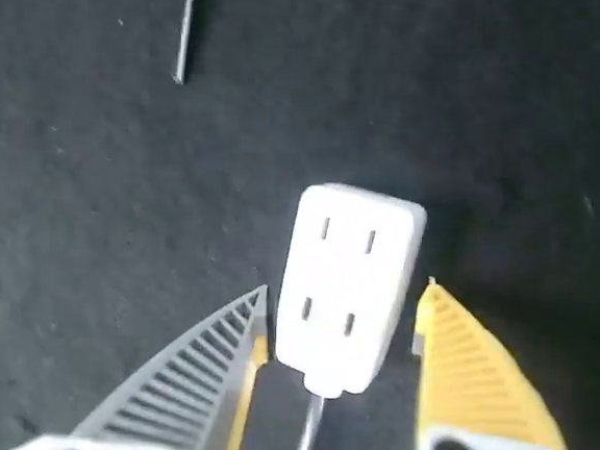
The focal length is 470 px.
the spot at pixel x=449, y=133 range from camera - 4.9 inches
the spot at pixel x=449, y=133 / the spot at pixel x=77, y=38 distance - 5.3 inches
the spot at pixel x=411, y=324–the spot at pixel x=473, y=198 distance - 1.5 inches
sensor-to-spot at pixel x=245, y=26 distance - 5.7 inches
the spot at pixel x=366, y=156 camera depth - 5.2 inches
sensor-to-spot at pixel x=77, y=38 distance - 6.7 inches
